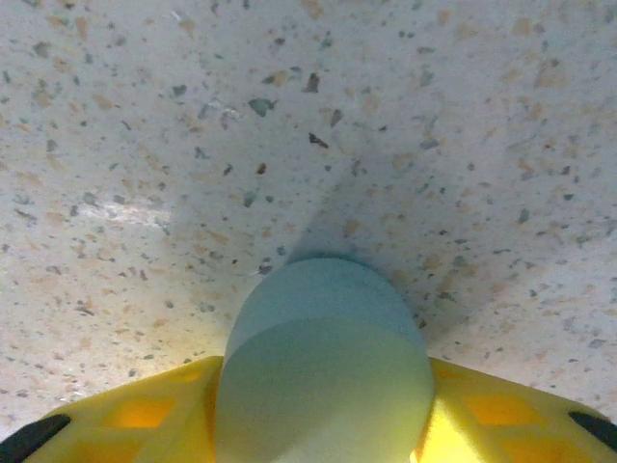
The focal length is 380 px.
how far left right up down to get on the pale teal case at column 323, row 358
Measure in m. Digits only. Use signs: + is right and up.

(0.001, 0.023)

What's the camera's distance to the pale teal case at column 323, row 358? Measure in m. Digits only.

0.067

